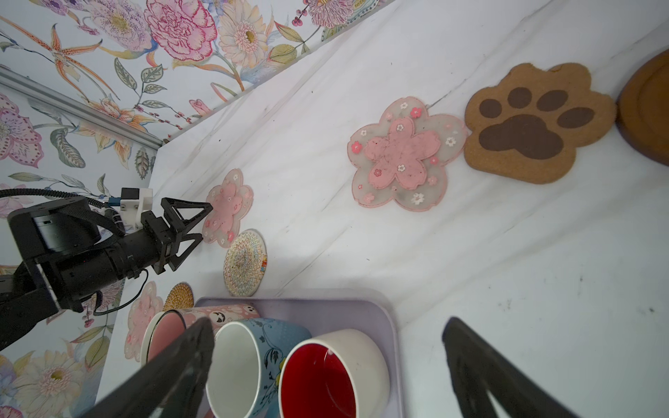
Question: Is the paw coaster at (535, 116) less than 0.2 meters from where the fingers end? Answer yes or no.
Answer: no

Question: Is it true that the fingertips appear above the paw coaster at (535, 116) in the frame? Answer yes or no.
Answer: no

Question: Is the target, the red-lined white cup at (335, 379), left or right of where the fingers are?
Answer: right

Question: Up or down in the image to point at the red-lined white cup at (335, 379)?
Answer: down

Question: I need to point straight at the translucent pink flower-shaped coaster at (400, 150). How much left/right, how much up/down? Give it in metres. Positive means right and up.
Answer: (+0.103, +0.000)

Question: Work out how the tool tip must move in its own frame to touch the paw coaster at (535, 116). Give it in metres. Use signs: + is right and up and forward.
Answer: (+0.216, +0.049, +0.182)

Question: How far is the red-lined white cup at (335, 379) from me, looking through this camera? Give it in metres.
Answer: 0.264

